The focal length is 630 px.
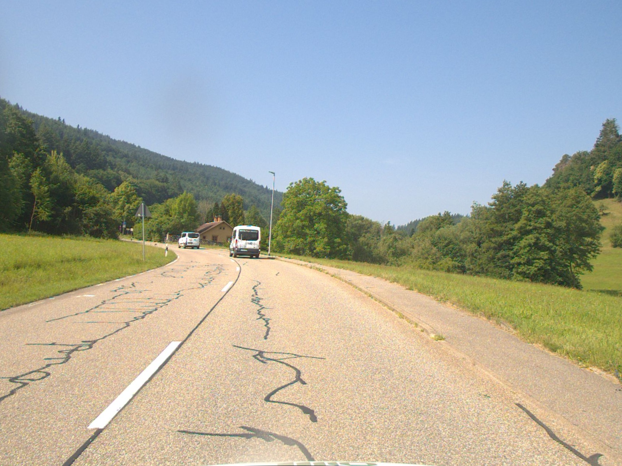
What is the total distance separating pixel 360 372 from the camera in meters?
7.08

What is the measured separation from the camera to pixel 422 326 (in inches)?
414

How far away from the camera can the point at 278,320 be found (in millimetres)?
11293

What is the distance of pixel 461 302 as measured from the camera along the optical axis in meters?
13.6

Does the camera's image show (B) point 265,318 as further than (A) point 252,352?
Yes

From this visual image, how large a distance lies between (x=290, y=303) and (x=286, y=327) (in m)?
3.76

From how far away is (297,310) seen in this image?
41.6 feet

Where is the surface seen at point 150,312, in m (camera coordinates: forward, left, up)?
(12.20, 3.13, -1.48)

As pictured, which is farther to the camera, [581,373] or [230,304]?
[230,304]

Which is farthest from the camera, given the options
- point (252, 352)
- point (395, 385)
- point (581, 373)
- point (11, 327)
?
point (11, 327)

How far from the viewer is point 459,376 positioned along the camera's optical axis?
6948 millimetres

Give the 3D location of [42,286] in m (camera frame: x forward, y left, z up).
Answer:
(15.76, 6.80, -1.29)

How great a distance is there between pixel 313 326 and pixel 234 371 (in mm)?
3704

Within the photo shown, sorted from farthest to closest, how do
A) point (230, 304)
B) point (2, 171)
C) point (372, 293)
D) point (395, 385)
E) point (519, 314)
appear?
point (2, 171), point (372, 293), point (230, 304), point (519, 314), point (395, 385)

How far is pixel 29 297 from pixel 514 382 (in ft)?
34.6

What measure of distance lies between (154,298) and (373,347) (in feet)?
24.7

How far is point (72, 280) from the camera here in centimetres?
1823

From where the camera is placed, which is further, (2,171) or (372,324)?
(2,171)

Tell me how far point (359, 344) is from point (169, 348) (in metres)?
2.65

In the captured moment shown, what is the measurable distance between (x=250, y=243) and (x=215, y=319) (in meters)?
37.2

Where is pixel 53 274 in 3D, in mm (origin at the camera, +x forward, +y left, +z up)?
(18085, 7509, -1158)

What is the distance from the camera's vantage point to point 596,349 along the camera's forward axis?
27.0 feet

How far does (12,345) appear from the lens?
830 centimetres
